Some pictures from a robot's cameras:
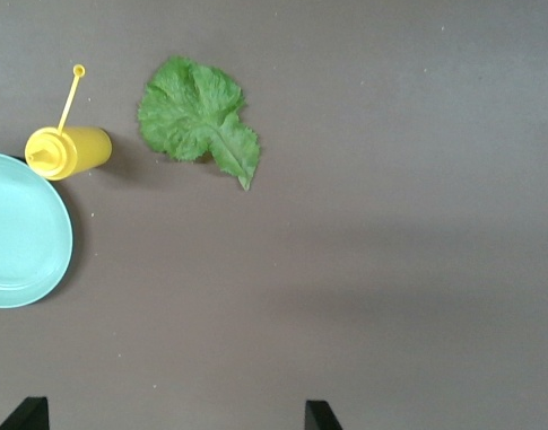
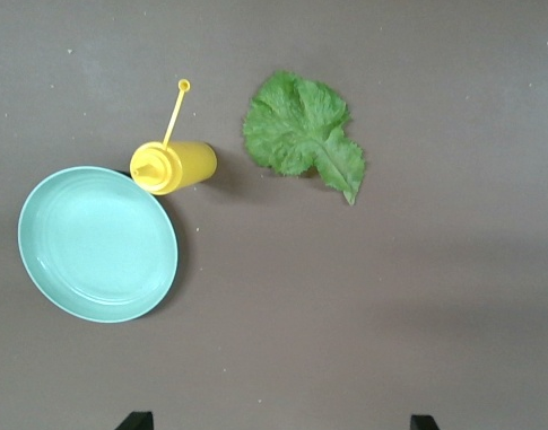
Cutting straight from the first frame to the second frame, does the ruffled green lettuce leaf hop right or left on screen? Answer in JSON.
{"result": "right"}
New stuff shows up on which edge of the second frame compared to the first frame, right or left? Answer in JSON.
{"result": "left"}
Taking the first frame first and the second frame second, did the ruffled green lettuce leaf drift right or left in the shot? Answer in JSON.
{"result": "right"}
